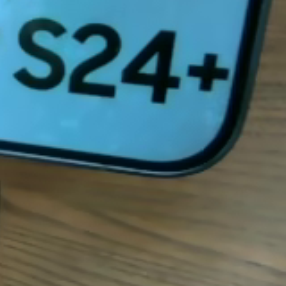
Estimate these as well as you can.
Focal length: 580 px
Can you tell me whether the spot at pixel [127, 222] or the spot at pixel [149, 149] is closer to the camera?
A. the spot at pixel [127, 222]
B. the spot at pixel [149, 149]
B
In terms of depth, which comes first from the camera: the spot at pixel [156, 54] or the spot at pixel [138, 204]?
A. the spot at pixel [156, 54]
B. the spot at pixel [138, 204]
A
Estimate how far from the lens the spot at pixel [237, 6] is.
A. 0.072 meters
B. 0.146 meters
A
